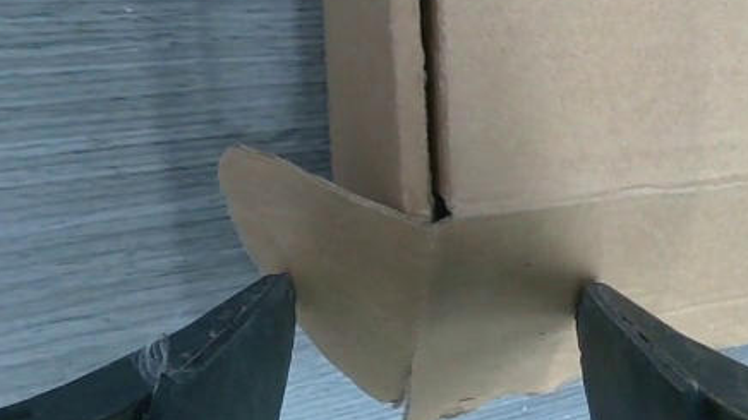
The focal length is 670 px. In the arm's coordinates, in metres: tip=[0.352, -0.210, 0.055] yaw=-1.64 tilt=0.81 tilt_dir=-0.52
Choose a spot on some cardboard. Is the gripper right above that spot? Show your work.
Cardboard: pixel (673, 69)
Where the gripper would land: (430, 286)
Gap right in the image ≈ 0.045 m
Gap up in the image ≈ 0.047 m
Image right, in the arm's axes = (cos(yaw), sin(yaw)) = (cos(-1.64), sin(-1.64)) = (-0.069, -0.998)
Image up, in the arm's axes = (-sin(yaw), cos(yaw)) = (0.998, -0.069)
Move = gap right × image right + gap up × image up = 0.045 × (-0.069, -0.998) + 0.047 × (0.998, -0.069) = (0.044, -0.048) m
Goal = tip + move = (0.352, -0.210) + (0.044, -0.048) = (0.396, -0.258) m
Length of the move = √(0.044² + (-0.048)²) = 0.065 m
Lined up (within 0.02 m)? 0.065 ≥ 0.02, so no
